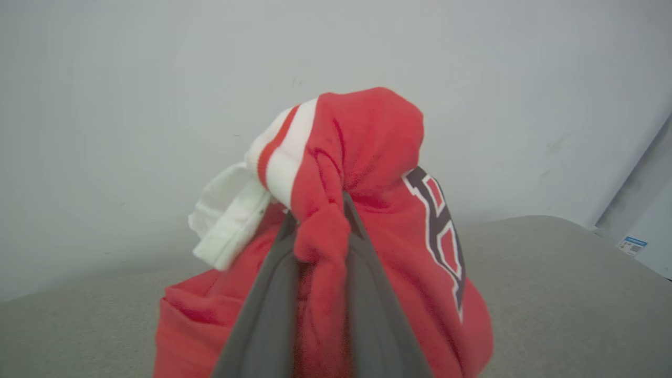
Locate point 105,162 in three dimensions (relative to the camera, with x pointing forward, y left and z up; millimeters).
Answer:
(422, 385, 31)

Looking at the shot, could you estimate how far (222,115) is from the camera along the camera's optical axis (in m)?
0.429

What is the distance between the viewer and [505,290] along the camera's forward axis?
15.12 inches

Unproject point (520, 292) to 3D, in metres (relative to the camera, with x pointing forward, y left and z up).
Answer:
(0.385, -0.285, -0.171)

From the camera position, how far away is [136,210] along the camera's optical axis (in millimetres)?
474

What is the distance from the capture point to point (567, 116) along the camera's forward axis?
594 mm

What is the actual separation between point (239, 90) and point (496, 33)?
472 mm

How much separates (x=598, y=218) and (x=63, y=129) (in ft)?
4.636

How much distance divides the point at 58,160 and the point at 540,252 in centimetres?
87.6

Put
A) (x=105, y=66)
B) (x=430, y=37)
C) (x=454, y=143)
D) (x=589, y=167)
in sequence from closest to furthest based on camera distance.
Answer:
(x=105, y=66), (x=430, y=37), (x=454, y=143), (x=589, y=167)

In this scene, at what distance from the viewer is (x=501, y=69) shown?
1.637 ft

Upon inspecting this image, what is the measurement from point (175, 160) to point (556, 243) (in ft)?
2.500

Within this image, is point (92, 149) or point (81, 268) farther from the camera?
point (81, 268)

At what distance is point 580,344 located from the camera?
313 millimetres

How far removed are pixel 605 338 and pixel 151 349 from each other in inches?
22.54

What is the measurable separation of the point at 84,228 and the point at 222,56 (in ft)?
1.379

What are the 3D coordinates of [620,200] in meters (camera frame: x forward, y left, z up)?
(0.821, -0.970, -0.067)

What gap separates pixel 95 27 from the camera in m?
0.336

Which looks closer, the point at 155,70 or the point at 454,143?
the point at 155,70

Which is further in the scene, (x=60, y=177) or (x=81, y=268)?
(x=81, y=268)

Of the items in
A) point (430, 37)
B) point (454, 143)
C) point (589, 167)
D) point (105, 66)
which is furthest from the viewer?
point (589, 167)

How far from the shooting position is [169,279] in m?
0.361

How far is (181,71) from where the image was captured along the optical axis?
38.6 cm
